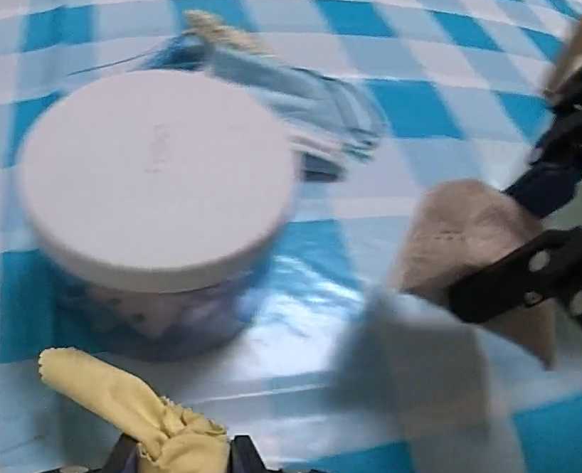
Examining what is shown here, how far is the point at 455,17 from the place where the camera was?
44.7 centimetres

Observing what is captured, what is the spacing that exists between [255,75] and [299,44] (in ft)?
0.377

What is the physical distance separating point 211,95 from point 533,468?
0.213 metres

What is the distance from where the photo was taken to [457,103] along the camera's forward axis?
0.357m

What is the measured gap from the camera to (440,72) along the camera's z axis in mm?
378

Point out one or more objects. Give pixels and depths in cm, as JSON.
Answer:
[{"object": "knotted yellow cloth", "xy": [172, 470], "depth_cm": 12.6}, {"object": "white lid", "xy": [156, 182], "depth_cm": 17.0}, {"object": "beige cloth", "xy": [464, 232], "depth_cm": 18.1}]

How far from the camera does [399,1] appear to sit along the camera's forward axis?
43.9cm

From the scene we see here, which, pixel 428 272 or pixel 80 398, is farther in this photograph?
pixel 428 272

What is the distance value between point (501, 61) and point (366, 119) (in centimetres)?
18.4

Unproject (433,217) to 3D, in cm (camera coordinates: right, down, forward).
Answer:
(5.2, -0.8, 18.9)

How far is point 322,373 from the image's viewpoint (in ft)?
0.714

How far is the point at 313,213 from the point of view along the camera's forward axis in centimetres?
26.8

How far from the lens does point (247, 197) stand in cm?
17.4

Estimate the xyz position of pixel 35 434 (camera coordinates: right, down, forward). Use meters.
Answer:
(-0.097, 0.075, 0.176)

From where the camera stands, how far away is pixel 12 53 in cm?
31.1

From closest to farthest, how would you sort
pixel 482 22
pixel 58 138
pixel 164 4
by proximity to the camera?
pixel 58 138
pixel 164 4
pixel 482 22

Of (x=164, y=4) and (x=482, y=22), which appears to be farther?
(x=482, y=22)

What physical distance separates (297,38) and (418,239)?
9.09 inches
